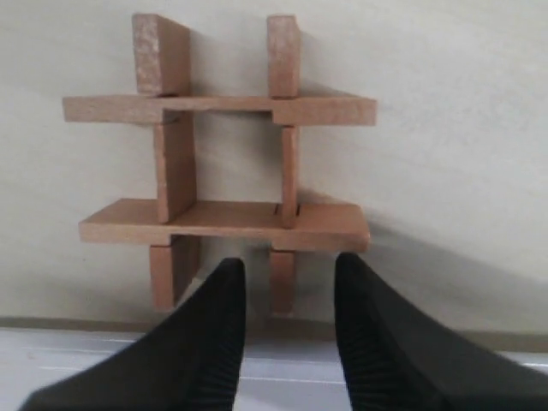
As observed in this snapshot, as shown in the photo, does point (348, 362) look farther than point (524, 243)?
No

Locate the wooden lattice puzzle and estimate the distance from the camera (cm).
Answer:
(223, 163), 12.8 cm

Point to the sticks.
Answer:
(289, 171)

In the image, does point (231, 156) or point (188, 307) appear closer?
point (188, 307)

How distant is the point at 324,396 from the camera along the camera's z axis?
0.468ft

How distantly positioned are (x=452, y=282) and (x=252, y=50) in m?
0.092

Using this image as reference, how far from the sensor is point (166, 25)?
0.103 m

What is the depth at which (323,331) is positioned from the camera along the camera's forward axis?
138 mm

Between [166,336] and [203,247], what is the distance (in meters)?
0.060

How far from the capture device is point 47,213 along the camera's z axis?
13.5 centimetres

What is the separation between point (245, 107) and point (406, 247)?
68mm

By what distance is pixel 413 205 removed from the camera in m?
0.127

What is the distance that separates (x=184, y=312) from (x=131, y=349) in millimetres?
16

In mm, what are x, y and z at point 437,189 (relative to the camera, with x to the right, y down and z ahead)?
(49, 0, 126)

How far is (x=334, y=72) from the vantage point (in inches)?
4.70

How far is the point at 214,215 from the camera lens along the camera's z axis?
0.384 feet

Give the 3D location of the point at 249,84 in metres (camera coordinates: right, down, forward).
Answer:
(-0.007, -0.030, 0.122)

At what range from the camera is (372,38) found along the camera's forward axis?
0.117 meters

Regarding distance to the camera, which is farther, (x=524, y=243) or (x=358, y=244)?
(x=524, y=243)
